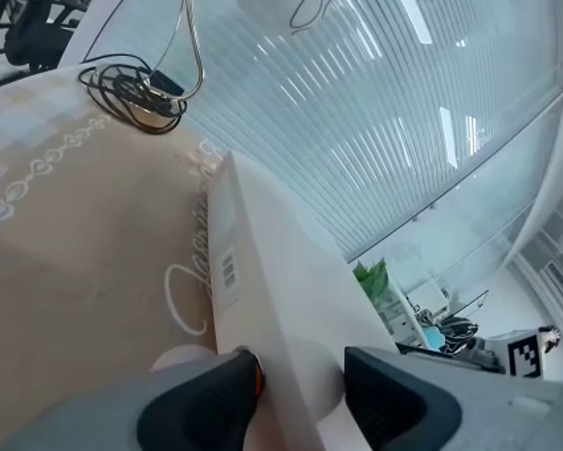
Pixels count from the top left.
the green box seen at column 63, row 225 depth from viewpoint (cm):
not in the image
box position in the image:
column 274, row 275
